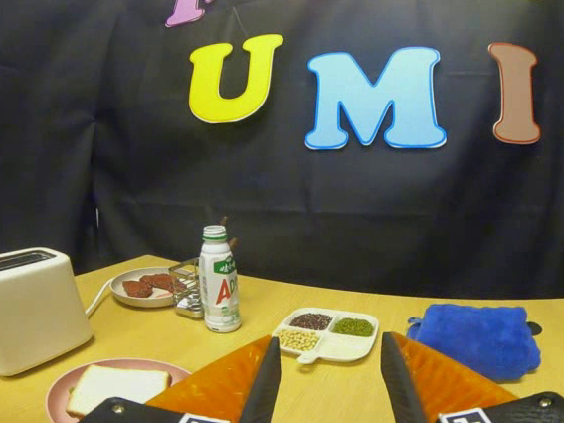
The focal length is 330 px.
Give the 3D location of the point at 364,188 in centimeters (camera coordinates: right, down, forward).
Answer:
(20.0, -6.4, 77.7)

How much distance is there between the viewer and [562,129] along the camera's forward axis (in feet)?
1.864

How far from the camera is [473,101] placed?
0.655 meters

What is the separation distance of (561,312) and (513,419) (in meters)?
0.670

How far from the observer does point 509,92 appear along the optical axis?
61.6 centimetres

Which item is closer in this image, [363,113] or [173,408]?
[173,408]

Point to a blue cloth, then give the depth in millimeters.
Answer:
[477, 337], 331 millimeters

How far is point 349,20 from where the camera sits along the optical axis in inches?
30.05

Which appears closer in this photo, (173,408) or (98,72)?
(173,408)

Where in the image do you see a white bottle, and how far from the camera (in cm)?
(220, 283), 51.5 cm

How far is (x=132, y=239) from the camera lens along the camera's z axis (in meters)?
1.128

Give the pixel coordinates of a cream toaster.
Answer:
[16,310]

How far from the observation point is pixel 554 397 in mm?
51

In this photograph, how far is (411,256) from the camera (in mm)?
744

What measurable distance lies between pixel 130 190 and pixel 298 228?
670 millimetres

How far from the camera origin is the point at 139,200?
109.4 centimetres

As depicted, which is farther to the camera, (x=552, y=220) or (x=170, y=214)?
(x=170, y=214)

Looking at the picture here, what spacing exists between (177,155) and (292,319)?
2.373 feet

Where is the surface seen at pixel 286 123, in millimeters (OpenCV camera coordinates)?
(9, -270, 852)

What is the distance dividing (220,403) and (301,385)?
1.121ft

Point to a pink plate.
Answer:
[63, 395]
